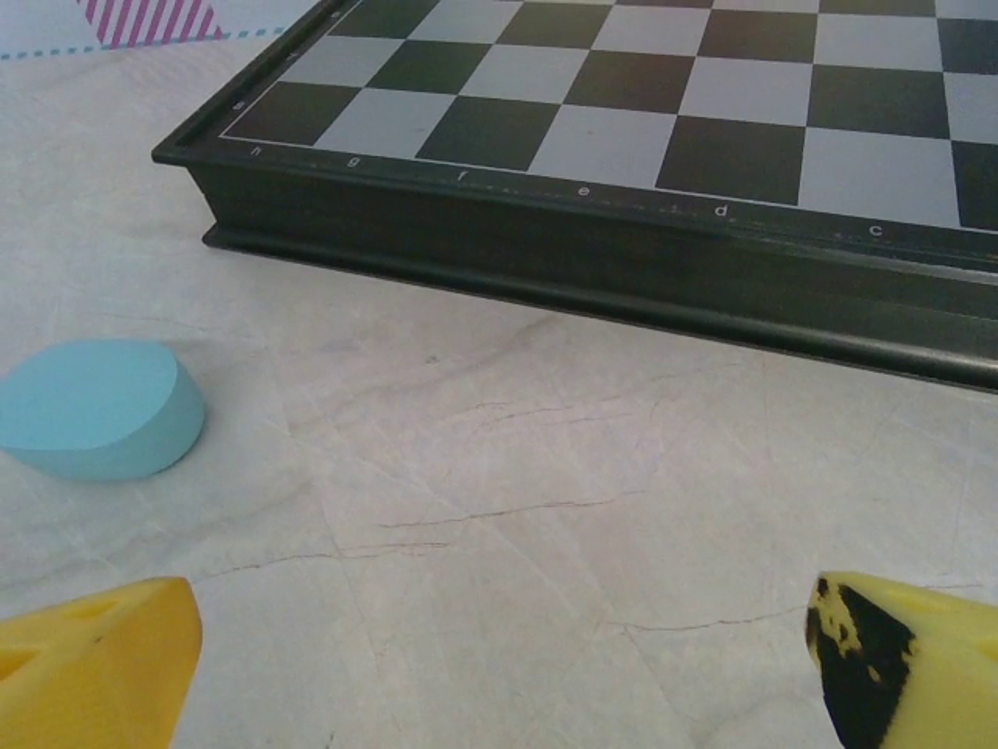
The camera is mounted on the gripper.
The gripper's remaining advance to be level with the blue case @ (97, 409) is 0.083 metres.
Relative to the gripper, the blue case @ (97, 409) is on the left.
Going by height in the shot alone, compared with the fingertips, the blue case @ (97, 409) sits higher.
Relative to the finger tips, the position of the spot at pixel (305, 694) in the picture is lower.
